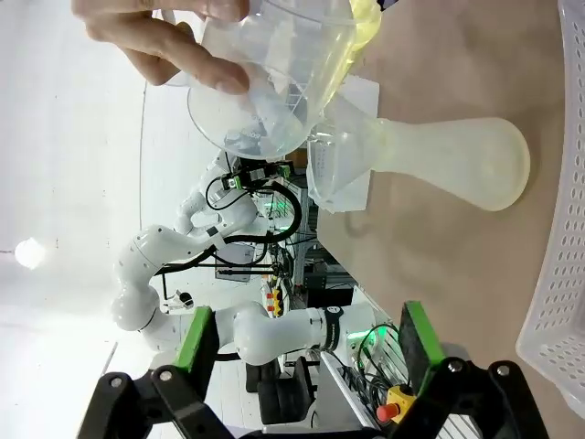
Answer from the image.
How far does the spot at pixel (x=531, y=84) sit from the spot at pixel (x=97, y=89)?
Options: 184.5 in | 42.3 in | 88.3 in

184.5 in

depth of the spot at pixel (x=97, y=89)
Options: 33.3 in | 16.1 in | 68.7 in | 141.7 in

141.7 in

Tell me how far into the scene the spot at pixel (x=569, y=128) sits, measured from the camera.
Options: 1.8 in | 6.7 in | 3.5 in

6.7 in

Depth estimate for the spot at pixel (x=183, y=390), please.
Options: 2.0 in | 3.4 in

3.4 in

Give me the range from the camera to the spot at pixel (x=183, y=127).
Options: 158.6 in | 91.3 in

158.6 in

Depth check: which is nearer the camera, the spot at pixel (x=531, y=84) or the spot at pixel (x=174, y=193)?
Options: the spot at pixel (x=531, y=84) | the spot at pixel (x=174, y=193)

the spot at pixel (x=531, y=84)

